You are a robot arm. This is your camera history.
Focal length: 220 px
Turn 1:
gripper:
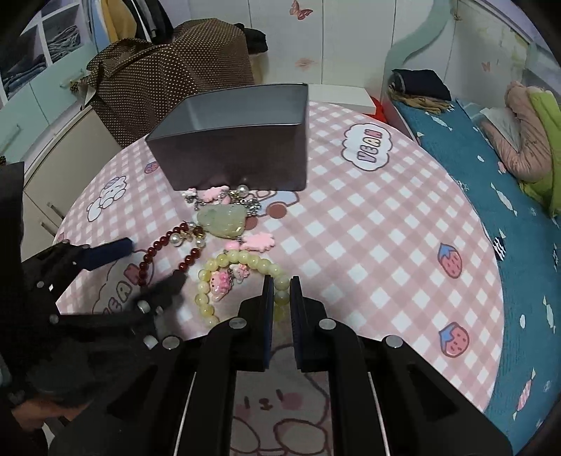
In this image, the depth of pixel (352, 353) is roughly 6.2 cm.
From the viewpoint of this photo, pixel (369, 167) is 20.2 cm away.
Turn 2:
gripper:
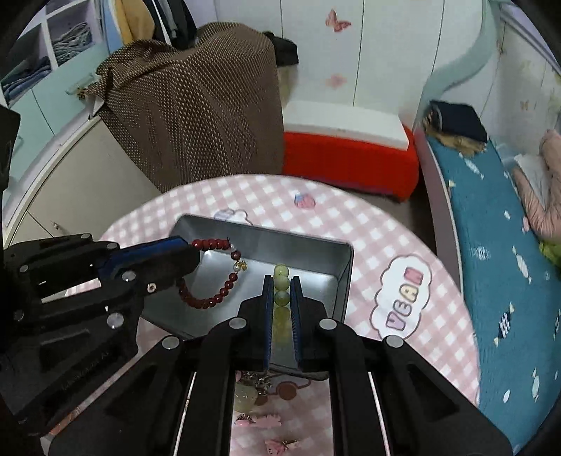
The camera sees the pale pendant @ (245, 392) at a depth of 14.1 cm.
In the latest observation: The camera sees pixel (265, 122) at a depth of 76.2 cm.
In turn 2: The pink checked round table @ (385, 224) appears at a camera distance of 22.6 cm.
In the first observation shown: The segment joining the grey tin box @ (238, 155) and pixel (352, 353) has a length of 15.5 cm.
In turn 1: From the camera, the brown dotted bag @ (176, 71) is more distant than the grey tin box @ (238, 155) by 27.7 cm.
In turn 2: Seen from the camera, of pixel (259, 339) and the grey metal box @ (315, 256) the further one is the grey metal box @ (315, 256).
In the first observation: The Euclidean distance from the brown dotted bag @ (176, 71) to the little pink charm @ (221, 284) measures 62.7 cm.
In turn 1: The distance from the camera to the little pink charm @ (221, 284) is 14.3 cm.
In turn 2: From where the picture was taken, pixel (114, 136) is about 59.5 cm away.
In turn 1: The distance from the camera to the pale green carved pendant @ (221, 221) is 16.9 cm.
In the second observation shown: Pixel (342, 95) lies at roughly 99.8 cm from the camera.
